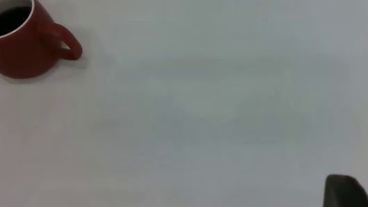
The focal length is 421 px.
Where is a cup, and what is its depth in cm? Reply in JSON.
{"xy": [25, 49], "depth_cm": 48.9}
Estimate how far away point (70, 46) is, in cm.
52.1
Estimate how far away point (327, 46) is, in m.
0.56
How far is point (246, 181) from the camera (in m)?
0.47
